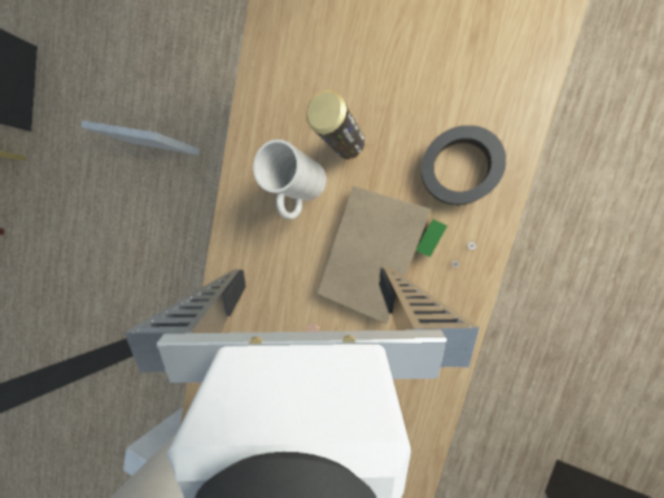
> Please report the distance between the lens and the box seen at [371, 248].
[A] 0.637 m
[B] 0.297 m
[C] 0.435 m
C
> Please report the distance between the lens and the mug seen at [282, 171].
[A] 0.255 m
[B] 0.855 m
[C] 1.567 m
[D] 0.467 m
D
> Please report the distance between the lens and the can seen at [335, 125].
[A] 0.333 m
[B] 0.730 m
A
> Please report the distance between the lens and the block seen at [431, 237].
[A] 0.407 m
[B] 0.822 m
A
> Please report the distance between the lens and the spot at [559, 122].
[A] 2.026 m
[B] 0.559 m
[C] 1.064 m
C
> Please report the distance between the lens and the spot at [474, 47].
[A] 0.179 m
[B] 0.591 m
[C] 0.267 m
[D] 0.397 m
D
